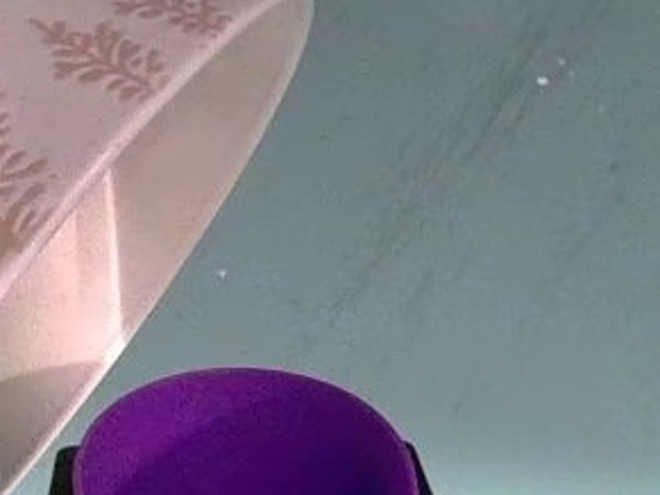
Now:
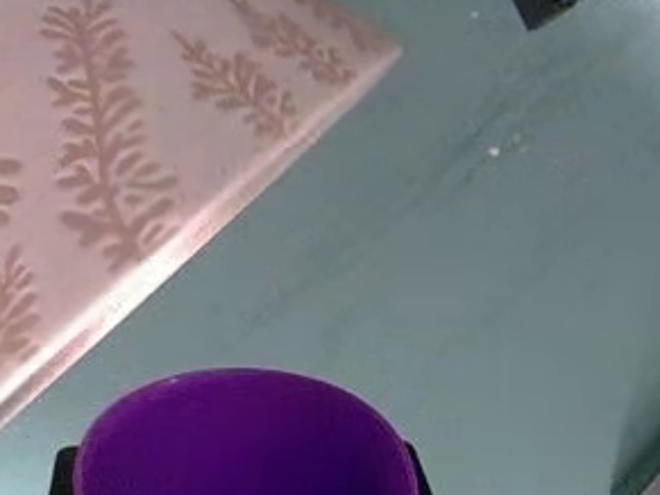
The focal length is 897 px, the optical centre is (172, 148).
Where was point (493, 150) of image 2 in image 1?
[541, 80]
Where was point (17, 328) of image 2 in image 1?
out of view
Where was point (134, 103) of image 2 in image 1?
out of view
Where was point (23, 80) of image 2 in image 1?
out of view
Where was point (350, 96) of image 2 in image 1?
[227, 41]
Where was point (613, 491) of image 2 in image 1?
out of view
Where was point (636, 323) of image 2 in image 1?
out of view
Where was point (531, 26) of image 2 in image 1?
out of view
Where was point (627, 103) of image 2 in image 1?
out of view
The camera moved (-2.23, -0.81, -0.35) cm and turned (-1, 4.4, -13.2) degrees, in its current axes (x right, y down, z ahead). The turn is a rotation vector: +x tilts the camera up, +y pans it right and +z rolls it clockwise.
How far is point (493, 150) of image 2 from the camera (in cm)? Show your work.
In image 1: (541, 80)
Lens distortion: small
Corrected for the turn = (541, 80) rotated by (1, -4.4, 13.2) degrees = (471, 142)
Disparity in x = 471 - 493 = -22 px
Pixels from centre = 471 - 172 = 299 px
Depth = (focal length * move right - pixels from centre * move ahead) / disparity = (897 * (-2.23) - 299 * (-0.35)) / (-22) = (-2000.31 - (-104.65)) / (-22) = -1895.66 / (-22) = 86.2 cm
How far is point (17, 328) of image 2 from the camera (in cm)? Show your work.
In image 1: out of view, so can't triangulate
Estimated depth: about 9.9 cm
